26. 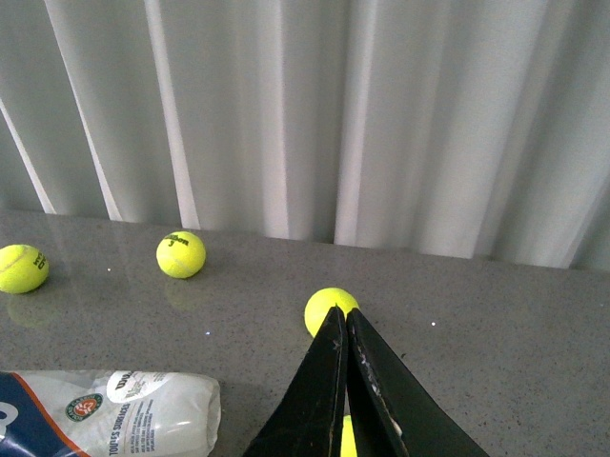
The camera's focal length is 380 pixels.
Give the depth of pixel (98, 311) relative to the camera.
Looks like 50.5 cm.
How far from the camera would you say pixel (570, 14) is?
About 46.1 cm.
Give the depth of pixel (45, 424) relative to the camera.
29.8 cm or so.
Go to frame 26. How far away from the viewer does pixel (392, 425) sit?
It's 6.2 cm away.
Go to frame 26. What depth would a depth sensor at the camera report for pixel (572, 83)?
The depth is 50.2 cm.
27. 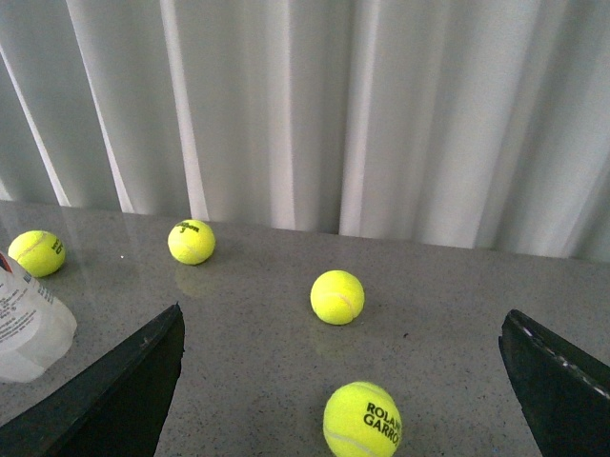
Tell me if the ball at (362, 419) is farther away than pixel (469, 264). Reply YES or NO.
NO.
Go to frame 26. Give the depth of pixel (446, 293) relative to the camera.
It's 55.9 cm away.
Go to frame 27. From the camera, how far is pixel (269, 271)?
It's roughly 58.2 cm from the lens.
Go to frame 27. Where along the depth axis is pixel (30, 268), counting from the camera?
It's about 52.9 cm away.
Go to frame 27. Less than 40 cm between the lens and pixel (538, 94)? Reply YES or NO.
NO.
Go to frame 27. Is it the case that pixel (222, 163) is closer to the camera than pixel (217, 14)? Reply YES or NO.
NO.
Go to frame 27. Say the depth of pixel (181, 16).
It's roughly 51.8 cm from the lens.
